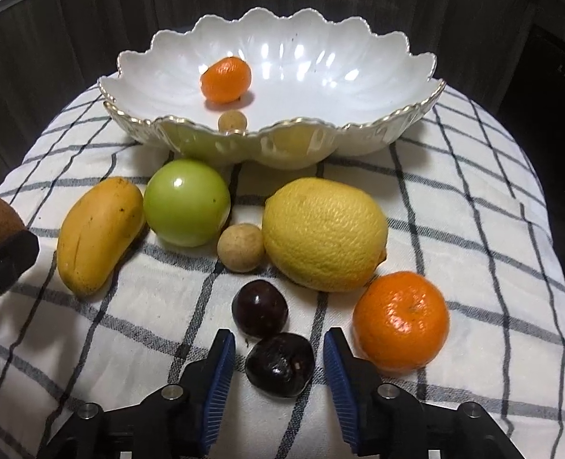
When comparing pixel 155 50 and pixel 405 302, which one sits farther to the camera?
pixel 155 50

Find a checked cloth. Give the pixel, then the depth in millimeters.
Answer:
(463, 199), 198 millimeters

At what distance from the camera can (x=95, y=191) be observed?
5.95 inches

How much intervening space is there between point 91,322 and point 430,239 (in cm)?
21.5

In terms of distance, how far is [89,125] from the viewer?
0.860 ft

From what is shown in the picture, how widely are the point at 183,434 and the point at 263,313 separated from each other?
0.070 m

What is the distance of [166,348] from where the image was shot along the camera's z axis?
129mm

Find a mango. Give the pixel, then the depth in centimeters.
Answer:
(98,234), 13.8 centimeters

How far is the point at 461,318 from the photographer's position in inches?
5.50

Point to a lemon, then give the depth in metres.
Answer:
(325, 233), 0.118 metres

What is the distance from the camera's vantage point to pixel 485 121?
28.2 centimetres

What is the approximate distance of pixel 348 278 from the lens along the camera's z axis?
118 mm

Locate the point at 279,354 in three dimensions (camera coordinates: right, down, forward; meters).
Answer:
(-0.001, 0.051, 0.112)

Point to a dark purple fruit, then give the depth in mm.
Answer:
(280, 363), 109 mm

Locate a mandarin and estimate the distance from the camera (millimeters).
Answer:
(401, 319), 110 millimeters

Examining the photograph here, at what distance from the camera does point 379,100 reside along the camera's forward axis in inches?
9.81

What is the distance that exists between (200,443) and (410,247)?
0.516 feet

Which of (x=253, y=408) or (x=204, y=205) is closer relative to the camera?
(x=253, y=408)

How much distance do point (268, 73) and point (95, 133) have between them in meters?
0.198

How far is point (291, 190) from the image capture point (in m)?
0.136

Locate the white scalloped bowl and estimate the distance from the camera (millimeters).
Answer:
(369,75), 270 millimeters

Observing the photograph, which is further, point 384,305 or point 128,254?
point 128,254

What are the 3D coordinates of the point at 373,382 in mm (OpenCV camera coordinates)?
(29, 46, 78)
